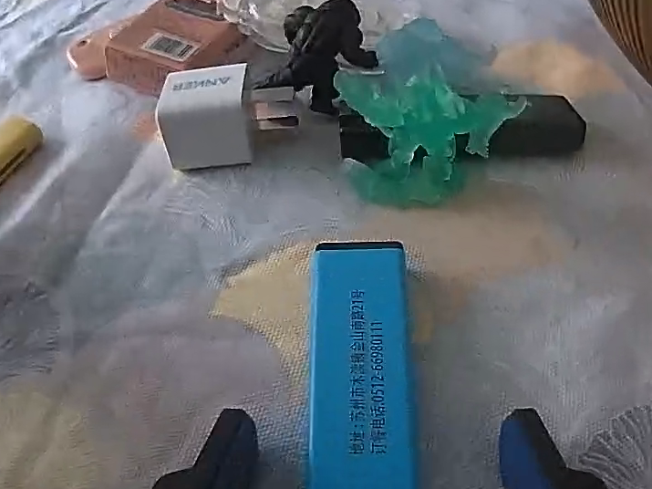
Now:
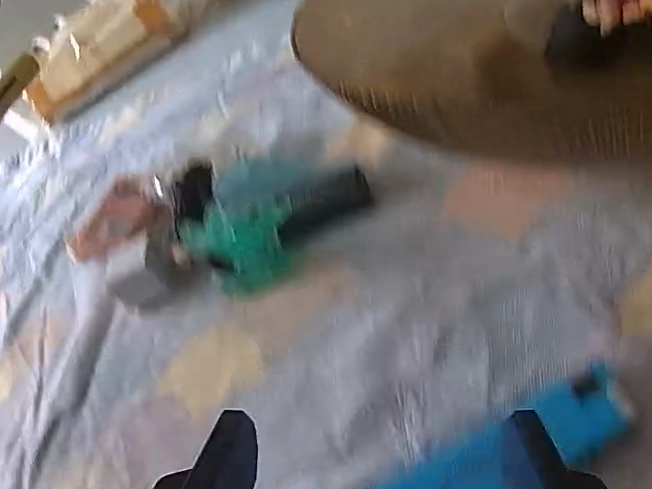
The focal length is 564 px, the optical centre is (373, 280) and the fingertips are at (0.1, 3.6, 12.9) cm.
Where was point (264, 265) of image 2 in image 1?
[425, 172]
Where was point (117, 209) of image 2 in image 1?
[176, 25]
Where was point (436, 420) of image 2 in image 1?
out of view
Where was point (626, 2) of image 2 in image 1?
out of view
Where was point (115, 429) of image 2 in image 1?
[121, 347]
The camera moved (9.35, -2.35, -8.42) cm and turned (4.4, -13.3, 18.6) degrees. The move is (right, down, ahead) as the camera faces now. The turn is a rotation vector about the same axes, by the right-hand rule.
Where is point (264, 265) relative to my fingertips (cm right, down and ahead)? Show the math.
Same point in image 1: (425, 172)
Lens distortion: small
With the camera's turn undone = (425, 172) rotated by (-4.4, 13.3, -18.6) degrees = (526, 179)
Parallax in x = 526 − 264 = 262 px
Pixels from centre = 526 − 373 = 153 px
Depth = (focal length × move right − pixels from centre × move ahead) ÷ parallax = (564 × 9.35 − 153 × (-8.42)) ÷ 262 = (5273.4 − (-1288.26)) ÷ 262 = 6561.66 ÷ 262 = 25.0 cm
Right of the camera = (x − centre x) × depth ÷ focal length = (264 − 373) × 25.0 ÷ 564 = -4.8 cm
Down from the camera = (y − centre y) × depth ÷ focal length = (265 − 280) × 25.0 ÷ 564 = -0.7 cm
Offset = (right, down, depth) − fingertips = (-4.8, -0.7, 25.0) − (0.1, 3.6, 12.9) = (-4.9, -4.3, 12.1) cm
Would the fingertips close on that exact spot? no
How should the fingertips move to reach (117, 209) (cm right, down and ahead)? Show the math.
Same point in image 1: (176, 25)
Lens distortion: large, but it has little effect on this depth
With the camera's turn undone = (176, 25) rotated by (-4.4, 13.3, -18.6) degrees = (258, 138)
Parallax in x = 258 − 117 = 141 px
Pixels from centre = 258 − 373 = -115 px
Depth = (focal length × move right − pixels from centre × move ahead) ÷ parallax = (564 × 9.35 − (-115) × (-8.42)) ÷ 141 = (5273.4 − 968.3) ÷ 141 = 4305.1 ÷ 141 = 30.5 cm
Right of the camera ≈ -15.0 cm
Down from the camera ≈ -4.2 cm
Offset = (right, down, depth) − fingertips = (-15.0, -4.2, 30.5) − (0.1, 3.6, 12.9) = (-15.1, -7.8, 17.6) cm
Would the fingertips close on that exact spot? no
